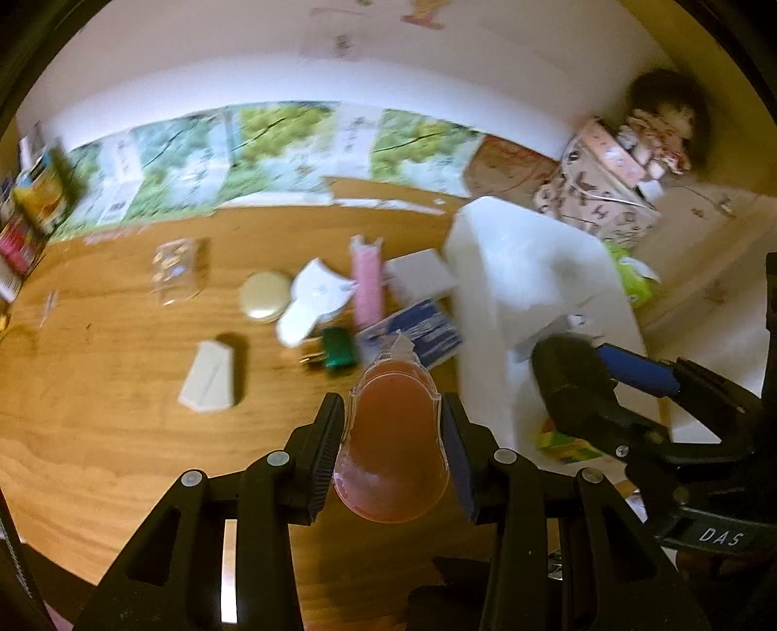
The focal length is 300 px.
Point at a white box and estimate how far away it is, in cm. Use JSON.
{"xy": [209, 376], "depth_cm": 20.8}
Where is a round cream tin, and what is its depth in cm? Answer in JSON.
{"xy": [264, 296], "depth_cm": 26.1}
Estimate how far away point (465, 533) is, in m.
0.222
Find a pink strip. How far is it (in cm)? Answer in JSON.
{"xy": [366, 282], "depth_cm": 28.7}
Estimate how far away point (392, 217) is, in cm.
36.9
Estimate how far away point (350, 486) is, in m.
0.105
